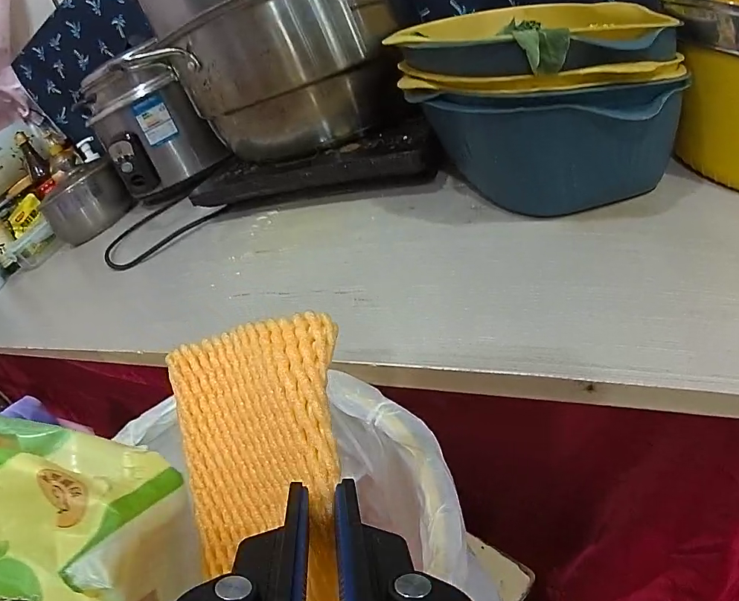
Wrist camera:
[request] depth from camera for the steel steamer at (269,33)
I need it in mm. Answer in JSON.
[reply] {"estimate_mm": 357}
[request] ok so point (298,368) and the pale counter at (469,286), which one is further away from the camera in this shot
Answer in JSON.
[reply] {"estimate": "pale counter at (469,286)"}
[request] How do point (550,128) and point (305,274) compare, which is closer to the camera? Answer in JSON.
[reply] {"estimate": "point (550,128)"}
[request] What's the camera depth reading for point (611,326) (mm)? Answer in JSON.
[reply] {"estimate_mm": 221}
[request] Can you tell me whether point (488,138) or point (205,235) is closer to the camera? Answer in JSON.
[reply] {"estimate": "point (488,138)"}
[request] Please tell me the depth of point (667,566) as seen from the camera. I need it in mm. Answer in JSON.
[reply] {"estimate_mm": 365}
